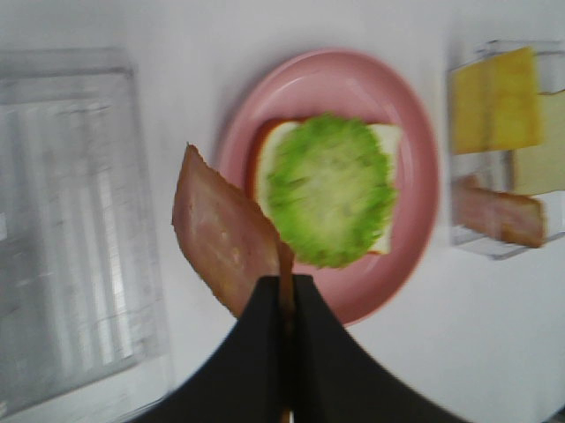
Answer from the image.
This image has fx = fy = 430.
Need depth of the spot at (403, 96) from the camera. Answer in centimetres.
About 36.4 cm.
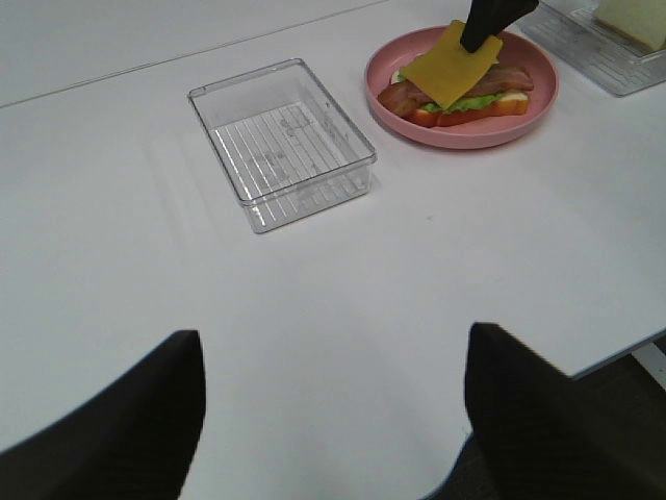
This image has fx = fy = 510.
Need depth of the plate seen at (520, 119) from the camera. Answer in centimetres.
About 55.1 cm.
